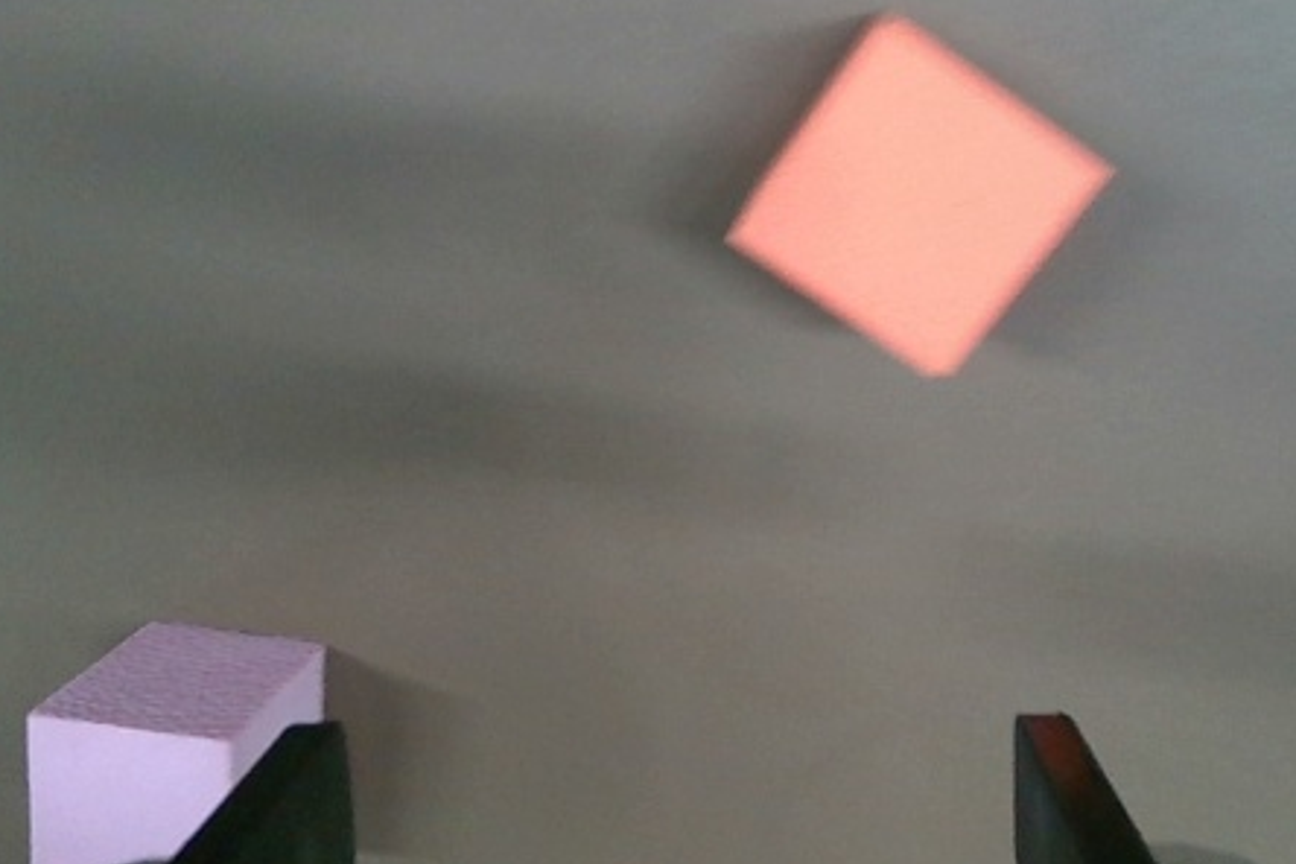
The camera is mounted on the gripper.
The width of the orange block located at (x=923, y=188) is 2.3 inches.
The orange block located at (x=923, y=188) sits 9.6 inches from the camera.
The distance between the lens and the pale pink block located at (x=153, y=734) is 12.1 inches.
